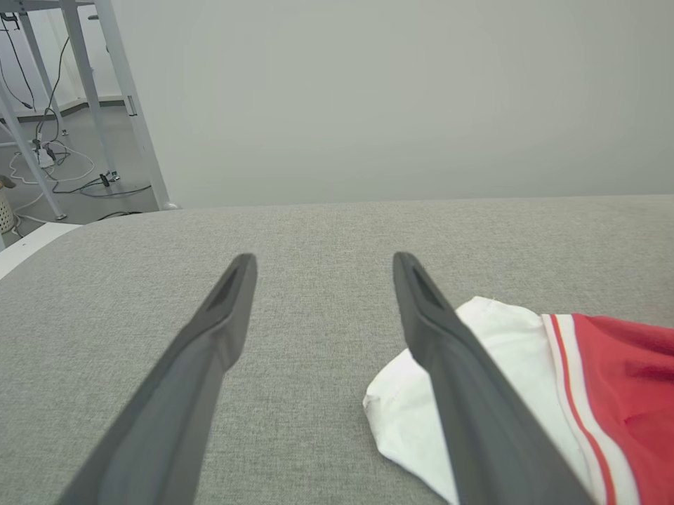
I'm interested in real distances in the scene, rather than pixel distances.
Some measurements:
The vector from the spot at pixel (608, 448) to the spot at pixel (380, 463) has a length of 10.9 cm.
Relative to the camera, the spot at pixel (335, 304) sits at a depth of 26.4 cm.
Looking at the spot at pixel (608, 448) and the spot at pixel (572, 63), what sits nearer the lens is the spot at pixel (608, 448).
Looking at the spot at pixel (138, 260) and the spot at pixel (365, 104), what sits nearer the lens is the spot at pixel (138, 260).
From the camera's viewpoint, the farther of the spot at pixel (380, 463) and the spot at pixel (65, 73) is the spot at pixel (65, 73).
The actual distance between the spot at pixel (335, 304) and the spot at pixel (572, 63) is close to 56.6 cm.
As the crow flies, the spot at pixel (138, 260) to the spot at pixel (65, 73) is 286.5 cm.
